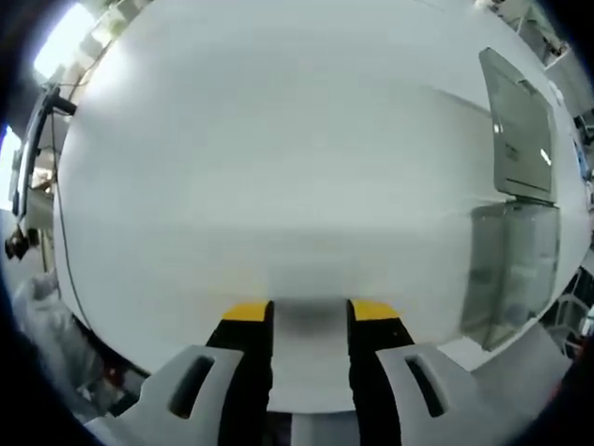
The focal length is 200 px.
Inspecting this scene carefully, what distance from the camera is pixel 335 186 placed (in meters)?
0.125

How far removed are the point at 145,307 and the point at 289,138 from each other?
0.191 m

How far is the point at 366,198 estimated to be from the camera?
0.124 metres

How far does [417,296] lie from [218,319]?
148 mm

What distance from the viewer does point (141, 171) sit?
135 millimetres

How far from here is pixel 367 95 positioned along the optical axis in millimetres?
125

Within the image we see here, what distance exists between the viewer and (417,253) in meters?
0.121

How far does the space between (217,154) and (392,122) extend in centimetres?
13.1

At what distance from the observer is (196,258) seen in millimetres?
130

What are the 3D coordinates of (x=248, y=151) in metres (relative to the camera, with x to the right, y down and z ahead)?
(-0.034, -0.048, 0.129)

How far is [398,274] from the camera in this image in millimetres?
122

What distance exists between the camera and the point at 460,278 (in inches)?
4.65

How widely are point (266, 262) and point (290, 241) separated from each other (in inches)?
0.83

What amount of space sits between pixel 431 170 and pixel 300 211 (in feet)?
0.338

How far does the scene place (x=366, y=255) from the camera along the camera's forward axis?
12.3 centimetres

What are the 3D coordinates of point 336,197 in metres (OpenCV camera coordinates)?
(0.025, -0.016, 0.125)

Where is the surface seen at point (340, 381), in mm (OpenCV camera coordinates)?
(34, 130, 123)
